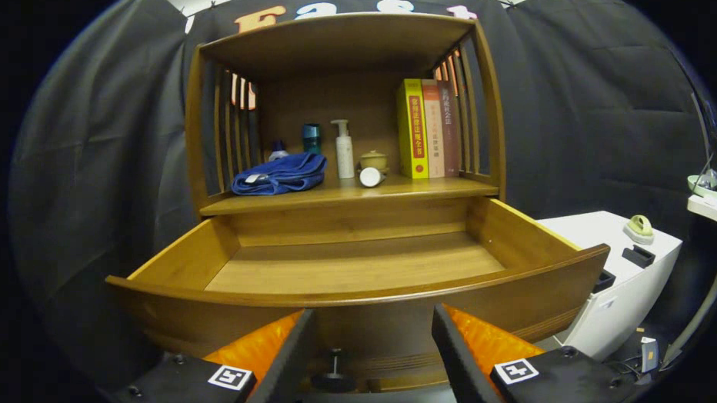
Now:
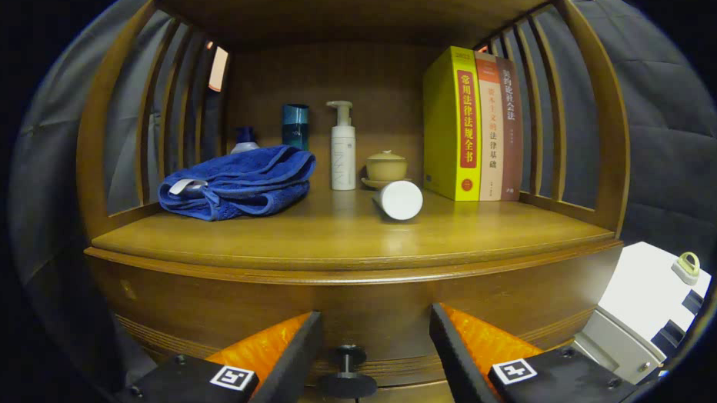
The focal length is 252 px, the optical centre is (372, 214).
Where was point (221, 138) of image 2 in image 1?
[260, 147]
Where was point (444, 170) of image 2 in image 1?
[407, 160]
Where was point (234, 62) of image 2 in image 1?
[261, 92]
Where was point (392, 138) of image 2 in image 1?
[377, 141]
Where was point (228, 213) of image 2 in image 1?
[283, 190]
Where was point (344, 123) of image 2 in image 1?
[343, 134]
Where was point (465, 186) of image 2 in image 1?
[418, 169]
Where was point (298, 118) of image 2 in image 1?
[313, 133]
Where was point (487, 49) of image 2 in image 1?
[439, 70]
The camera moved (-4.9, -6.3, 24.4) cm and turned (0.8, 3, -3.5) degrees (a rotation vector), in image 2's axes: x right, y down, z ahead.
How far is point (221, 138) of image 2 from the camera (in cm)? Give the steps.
In image 1: (260, 147)
Lens distortion: too large to triangulate
Depth ≈ 45.1 cm
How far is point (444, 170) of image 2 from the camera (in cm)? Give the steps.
In image 1: (407, 160)
Lens distortion: too large to triangulate
Depth ≈ 39.1 cm
